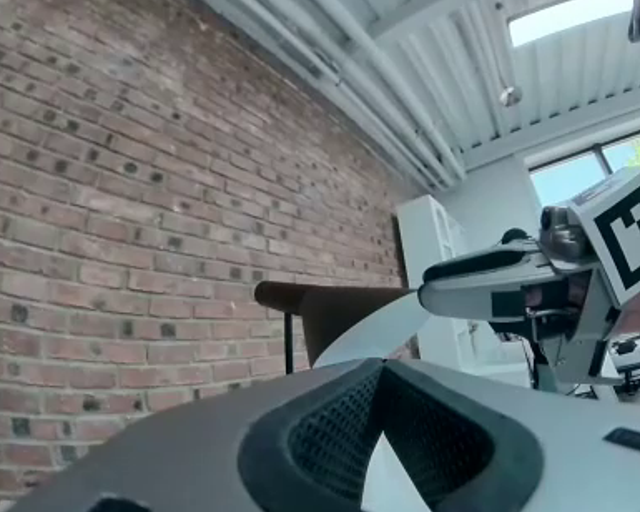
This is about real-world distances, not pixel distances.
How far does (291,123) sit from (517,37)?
1.391 metres

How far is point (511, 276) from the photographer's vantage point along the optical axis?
0.129m

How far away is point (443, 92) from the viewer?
166.0cm

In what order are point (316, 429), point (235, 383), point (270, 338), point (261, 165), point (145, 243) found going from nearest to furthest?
point (316, 429) < point (145, 243) < point (235, 383) < point (270, 338) < point (261, 165)

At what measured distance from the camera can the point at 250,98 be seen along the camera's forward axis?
990 mm

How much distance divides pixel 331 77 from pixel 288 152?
608mm

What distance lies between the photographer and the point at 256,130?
3.246 ft

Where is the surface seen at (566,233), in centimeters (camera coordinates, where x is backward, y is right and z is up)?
(-11.8, 16.3, 1.3)

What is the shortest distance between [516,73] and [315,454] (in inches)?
100.15

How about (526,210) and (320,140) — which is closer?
(320,140)

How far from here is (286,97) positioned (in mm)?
1172

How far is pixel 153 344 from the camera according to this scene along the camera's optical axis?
603mm

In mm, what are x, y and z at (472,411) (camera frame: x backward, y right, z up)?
(-60, 43, -48)

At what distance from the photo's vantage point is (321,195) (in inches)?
47.74

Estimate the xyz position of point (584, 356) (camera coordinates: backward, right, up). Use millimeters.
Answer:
(-109, 176, -76)

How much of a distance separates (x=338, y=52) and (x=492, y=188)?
2.066 metres

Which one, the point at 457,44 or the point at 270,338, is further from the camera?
the point at 457,44

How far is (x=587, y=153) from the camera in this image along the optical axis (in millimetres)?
1647

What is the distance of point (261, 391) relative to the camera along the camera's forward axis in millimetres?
89

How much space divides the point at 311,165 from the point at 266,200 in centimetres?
36.6

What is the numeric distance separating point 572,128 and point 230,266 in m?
3.157

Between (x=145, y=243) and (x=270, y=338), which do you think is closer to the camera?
(x=145, y=243)

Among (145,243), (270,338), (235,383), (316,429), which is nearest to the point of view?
(316,429)
